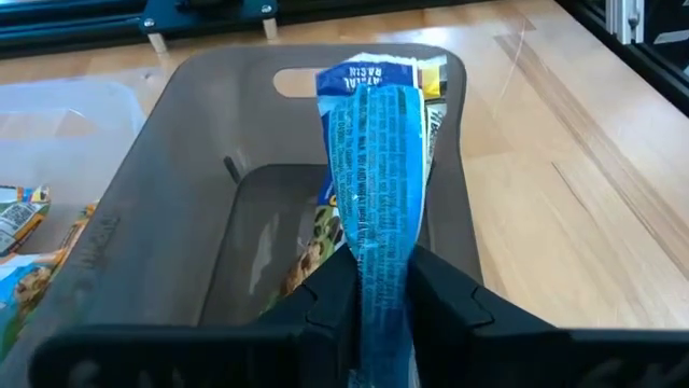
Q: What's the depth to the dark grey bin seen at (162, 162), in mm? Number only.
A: 146
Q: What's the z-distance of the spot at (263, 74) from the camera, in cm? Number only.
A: 18.5
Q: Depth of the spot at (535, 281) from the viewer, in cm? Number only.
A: 17.9
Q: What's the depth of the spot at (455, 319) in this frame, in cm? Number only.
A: 6.3
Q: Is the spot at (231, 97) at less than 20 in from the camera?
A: yes
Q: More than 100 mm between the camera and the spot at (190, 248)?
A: yes
